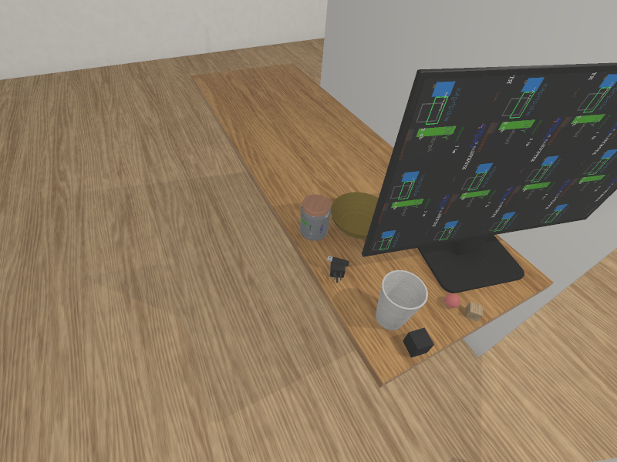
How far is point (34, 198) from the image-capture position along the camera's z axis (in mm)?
1735

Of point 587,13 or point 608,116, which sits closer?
point 608,116

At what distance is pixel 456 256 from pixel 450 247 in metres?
0.029

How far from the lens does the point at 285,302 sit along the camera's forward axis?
4.572 feet

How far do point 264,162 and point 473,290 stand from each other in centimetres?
67.9

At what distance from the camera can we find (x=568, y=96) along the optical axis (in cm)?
45.6

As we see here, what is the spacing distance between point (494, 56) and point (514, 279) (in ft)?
2.033

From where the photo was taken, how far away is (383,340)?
608 mm

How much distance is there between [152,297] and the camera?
1.369 m

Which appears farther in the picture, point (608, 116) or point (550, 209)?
point (550, 209)

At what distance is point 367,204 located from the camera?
83.4 centimetres

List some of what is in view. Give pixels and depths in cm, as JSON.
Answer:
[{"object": "monitor", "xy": [495, 164], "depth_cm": 52.7}, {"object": "plug", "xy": [337, 269], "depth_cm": 68.0}, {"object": "ball", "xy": [452, 300], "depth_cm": 64.7}, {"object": "jar", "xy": [315, 217], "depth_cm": 71.0}]

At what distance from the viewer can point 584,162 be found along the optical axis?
1.927 feet

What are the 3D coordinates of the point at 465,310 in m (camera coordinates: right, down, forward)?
(0.336, 0.171, 0.664)

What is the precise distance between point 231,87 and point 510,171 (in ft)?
3.794

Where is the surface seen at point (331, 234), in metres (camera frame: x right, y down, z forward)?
(0.058, 0.009, 0.790)

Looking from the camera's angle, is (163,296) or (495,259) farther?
(163,296)

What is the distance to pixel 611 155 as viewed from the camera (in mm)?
590
